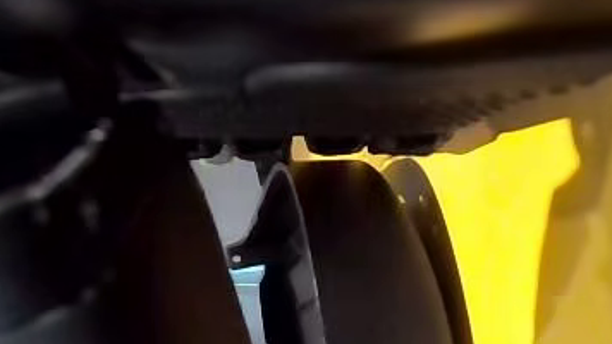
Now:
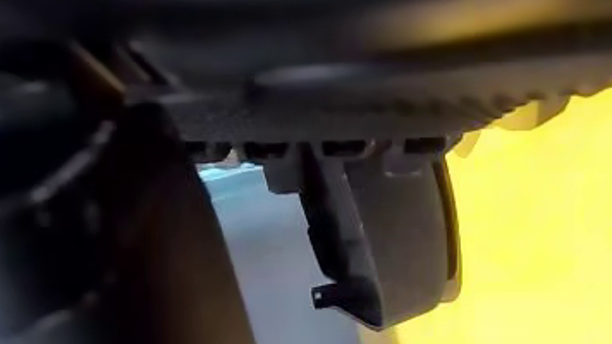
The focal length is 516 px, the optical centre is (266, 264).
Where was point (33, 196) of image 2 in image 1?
on the gripper
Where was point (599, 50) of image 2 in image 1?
on the gripper
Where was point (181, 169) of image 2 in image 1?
on the gripper
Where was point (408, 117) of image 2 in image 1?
on the gripper
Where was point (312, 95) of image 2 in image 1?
on the gripper
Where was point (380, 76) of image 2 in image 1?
on the gripper
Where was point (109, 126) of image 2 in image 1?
on the gripper
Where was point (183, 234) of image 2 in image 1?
on the gripper
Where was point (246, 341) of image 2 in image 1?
on the gripper
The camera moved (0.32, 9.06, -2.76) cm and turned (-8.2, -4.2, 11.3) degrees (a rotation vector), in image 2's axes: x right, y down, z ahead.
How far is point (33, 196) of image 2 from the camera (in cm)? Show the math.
In image 1: it moves with the camera, so can't triangulate
Depth ≈ 4.6 cm
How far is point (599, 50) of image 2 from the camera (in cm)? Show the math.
In image 1: it moves with the camera, so can't triangulate
Depth ≈ 6.2 cm
